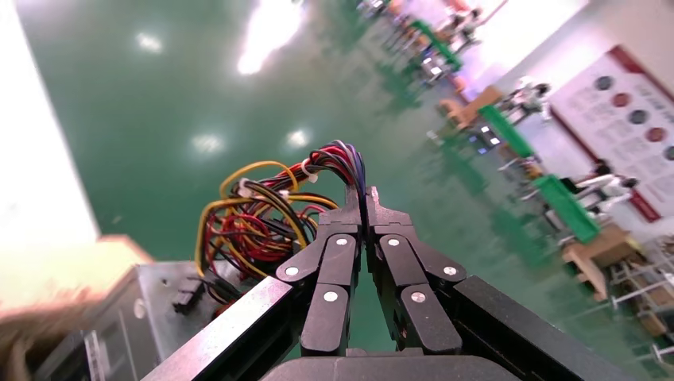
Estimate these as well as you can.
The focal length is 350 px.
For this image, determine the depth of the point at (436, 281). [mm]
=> 99 mm
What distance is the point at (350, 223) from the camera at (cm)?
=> 13.0 cm
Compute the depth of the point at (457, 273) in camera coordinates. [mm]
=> 101 mm
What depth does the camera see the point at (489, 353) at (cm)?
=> 8.7 cm
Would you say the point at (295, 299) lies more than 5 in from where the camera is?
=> no
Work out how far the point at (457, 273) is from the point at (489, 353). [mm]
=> 22 mm
